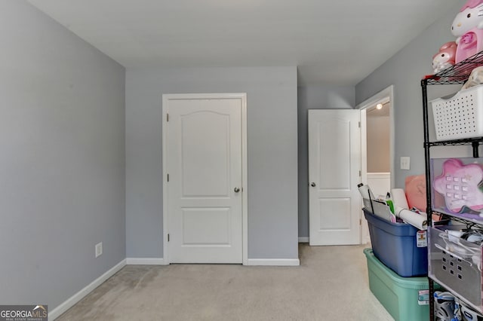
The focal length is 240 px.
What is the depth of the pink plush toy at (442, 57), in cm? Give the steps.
Edges: (455, 41), (434, 73)
Physical size ≈ 23.9 cm
Apparent size = √((455 − 434)² + (73 − 41)²) = 38 px
Distance from the camera = focal length × physical size / apparent size = 240 × 23.9 / 38 = 150.9 cm
